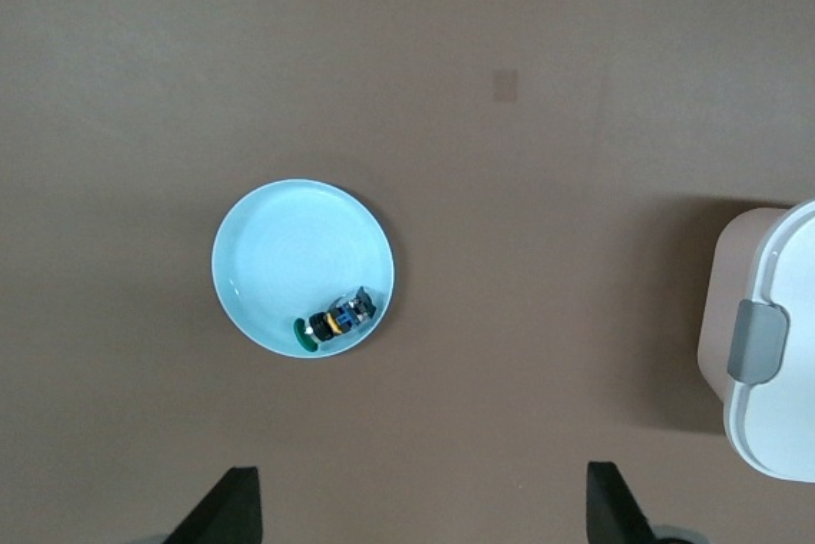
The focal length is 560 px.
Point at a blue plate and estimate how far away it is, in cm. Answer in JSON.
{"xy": [296, 244], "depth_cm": 57.3}
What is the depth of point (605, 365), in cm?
59.3
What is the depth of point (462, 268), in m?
0.575
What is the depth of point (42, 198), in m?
0.570
